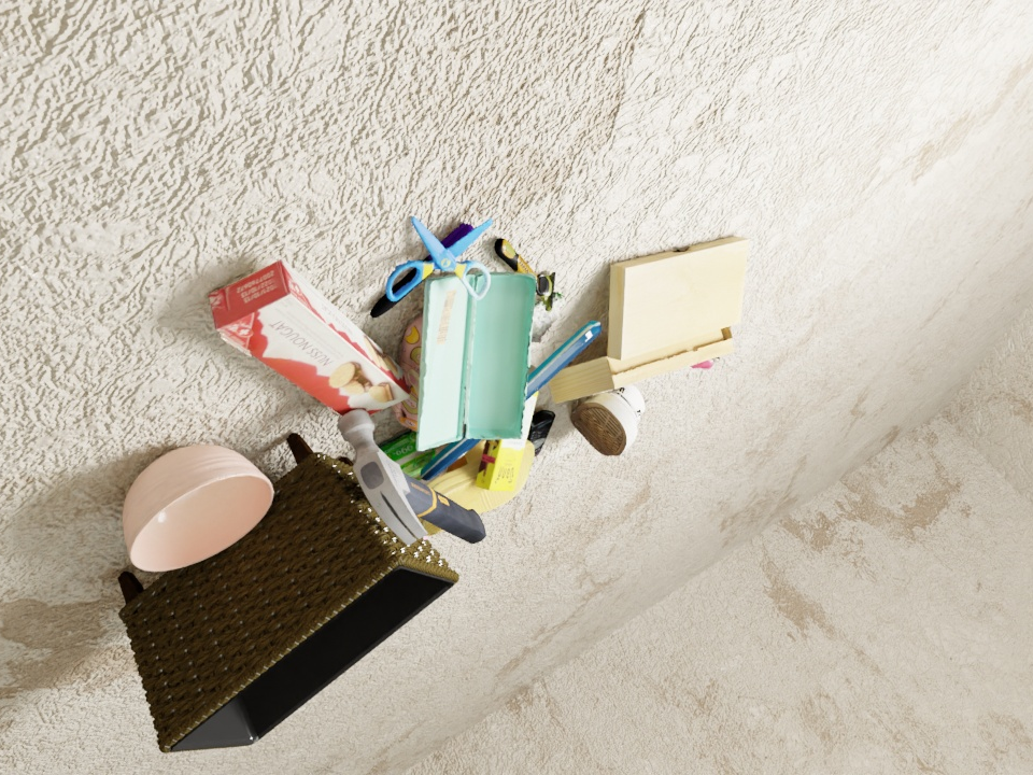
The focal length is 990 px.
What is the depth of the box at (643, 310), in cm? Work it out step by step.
Edge pixels: (553, 399), (748, 241)
Physical size parallel to the image plane ≈ 33.8 cm
Size in pixels = sqrt((748 - 553)^2 + (399 - 241)^2) = 251 px
Depth = focal length * physical size / size in pixels = 990 * 33.8 / 251 = 133.3 cm
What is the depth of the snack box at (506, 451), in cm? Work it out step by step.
Edge pixels: (532, 395), (497, 491)
Physical size parallel to the image plane ≈ 13.4 cm
Size in pixels = sqrt((532 - 497)^2 + (491 - 395)^2) = 102 px
Depth = focal length * physical size / size in pixels = 990 * 13.4 / 102 = 130.1 cm
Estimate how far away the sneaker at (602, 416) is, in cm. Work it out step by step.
Edge pixels: (570, 413), (642, 413)
Physical size parallel to the image plane ≈ 10.5 cm
Size in pixels = 642 - 570 = 72 px
Depth = focal length * physical size / size in pixels = 990 * 10.5 / 72 = 144.4 cm
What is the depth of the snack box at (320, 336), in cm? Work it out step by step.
Edge pixels: (234, 282), (380, 410)
Physical size parallel to the image plane ≈ 18.5 cm
Size in pixels = sqrt((380 - 234)^2 + (410 - 282)^2) = 194 px
Depth = focal length * physical size / size in pixels = 990 * 18.5 / 194 = 94.4 cm
